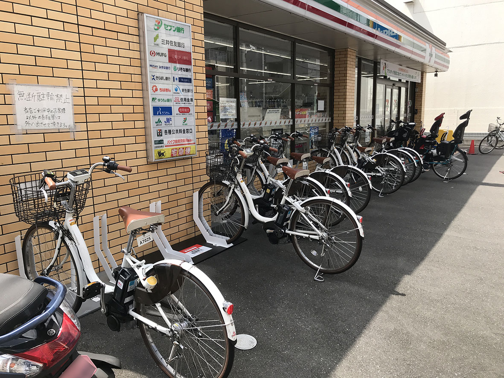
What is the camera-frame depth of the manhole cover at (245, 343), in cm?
269.5
